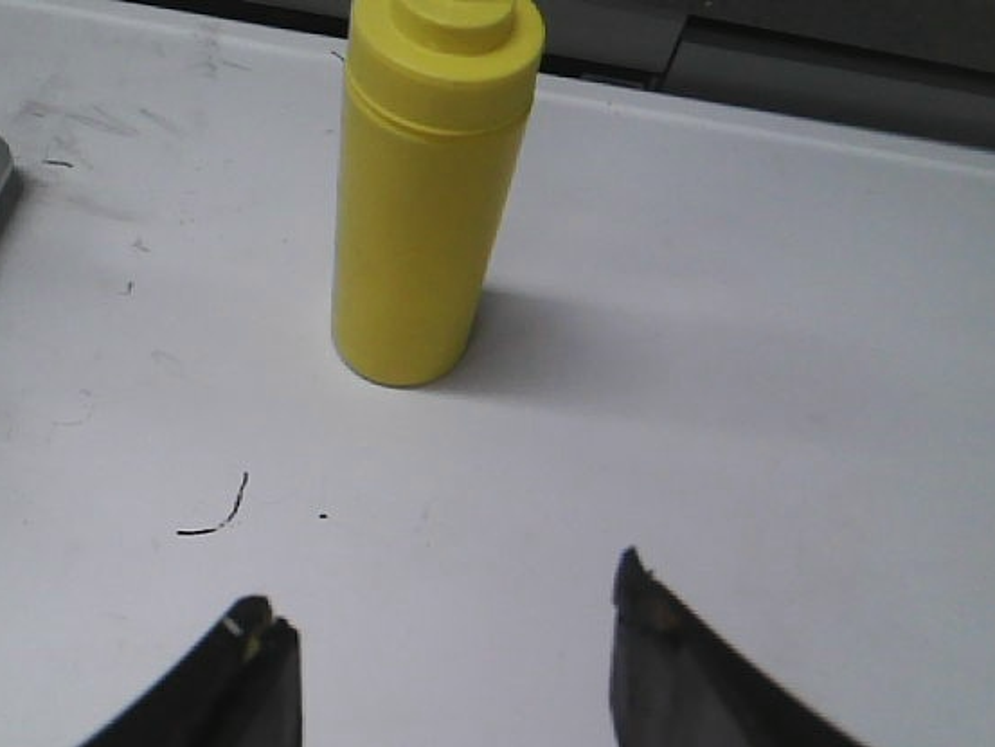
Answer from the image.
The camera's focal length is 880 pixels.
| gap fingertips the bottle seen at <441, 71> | 19.3cm |
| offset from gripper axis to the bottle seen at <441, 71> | left by 0.2cm / up by 7.3cm |
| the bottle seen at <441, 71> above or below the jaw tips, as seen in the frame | above |
